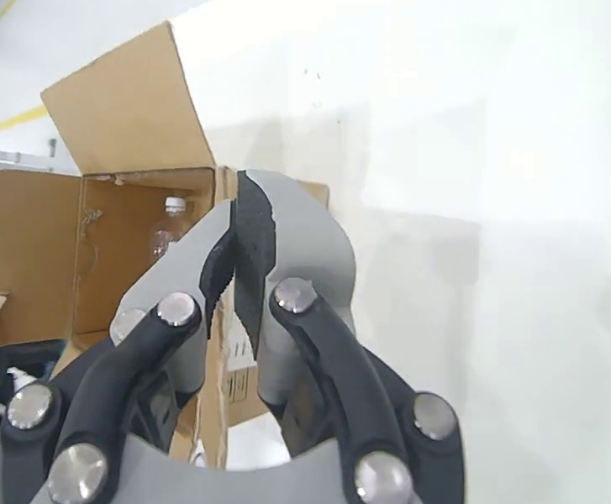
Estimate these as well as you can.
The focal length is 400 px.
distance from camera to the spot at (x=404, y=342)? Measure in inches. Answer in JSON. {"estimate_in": 15.8}
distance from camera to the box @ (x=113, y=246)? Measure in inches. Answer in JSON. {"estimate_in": 21.7}
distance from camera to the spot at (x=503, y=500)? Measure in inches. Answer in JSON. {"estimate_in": 13.9}
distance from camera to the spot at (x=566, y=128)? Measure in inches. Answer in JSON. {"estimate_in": 12.2}
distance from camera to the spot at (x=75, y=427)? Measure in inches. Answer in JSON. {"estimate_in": 2.4}
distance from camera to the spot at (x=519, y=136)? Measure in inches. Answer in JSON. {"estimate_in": 13.0}
